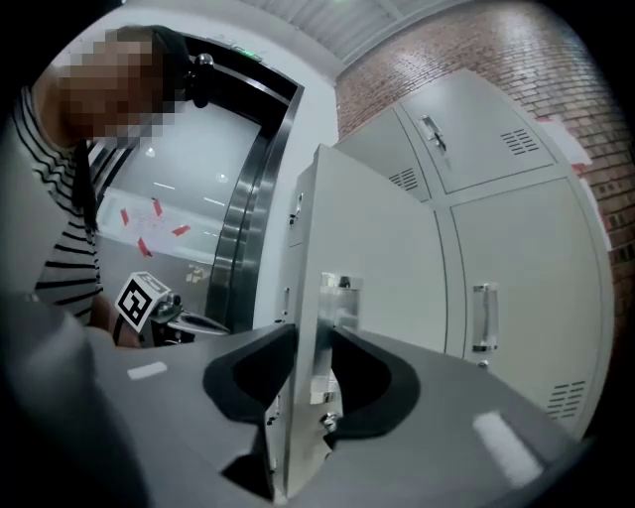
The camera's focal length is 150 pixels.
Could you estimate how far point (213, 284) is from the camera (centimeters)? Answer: About 63.4 centimeters
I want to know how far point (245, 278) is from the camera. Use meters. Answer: About 0.549 meters
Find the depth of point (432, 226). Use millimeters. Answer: About 215 millimeters
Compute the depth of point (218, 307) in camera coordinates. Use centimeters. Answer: About 62.6 centimeters
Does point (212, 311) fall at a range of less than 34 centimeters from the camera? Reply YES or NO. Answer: NO
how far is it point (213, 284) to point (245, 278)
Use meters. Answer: About 0.244 meters
